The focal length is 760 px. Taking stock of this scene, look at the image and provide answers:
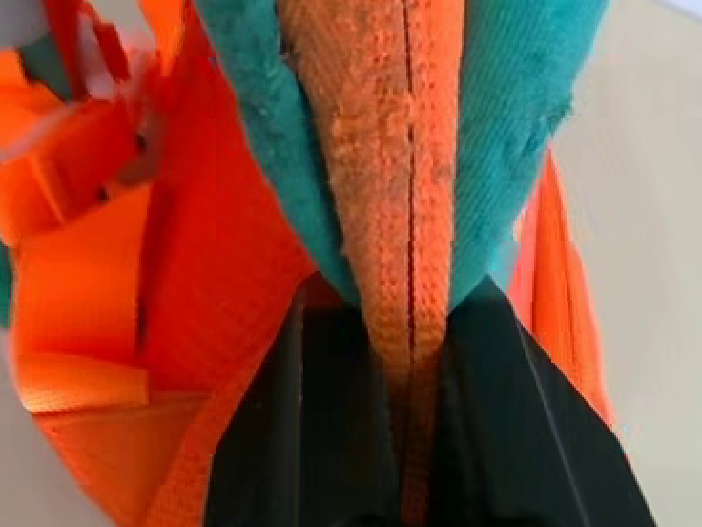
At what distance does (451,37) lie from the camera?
64 mm

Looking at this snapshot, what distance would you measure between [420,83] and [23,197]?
0.390ft

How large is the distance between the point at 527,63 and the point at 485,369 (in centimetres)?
2.7

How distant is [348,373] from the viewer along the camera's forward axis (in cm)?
6.5

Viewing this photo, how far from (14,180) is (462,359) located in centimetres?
12.1

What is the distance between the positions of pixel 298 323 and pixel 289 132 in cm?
1.7

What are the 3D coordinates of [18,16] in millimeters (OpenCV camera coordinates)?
(-69, -51, 150)

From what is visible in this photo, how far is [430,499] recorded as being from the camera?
0.241ft

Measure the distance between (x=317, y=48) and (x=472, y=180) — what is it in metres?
0.018

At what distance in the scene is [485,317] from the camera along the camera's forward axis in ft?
0.235

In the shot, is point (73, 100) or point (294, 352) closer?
point (294, 352)

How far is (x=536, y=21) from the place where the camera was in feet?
0.217

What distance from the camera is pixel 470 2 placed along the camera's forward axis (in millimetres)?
66

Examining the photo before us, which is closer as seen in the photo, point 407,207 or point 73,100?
point 407,207

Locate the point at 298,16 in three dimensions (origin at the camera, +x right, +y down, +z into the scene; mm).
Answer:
(-5, -22, 65)

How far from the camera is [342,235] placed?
0.071 meters

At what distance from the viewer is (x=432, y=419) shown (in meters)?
0.073

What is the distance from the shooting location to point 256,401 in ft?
0.214

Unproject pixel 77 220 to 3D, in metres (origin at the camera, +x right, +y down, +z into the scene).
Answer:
(-0.058, -0.009, 0.157)

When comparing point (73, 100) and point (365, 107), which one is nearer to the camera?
point (365, 107)
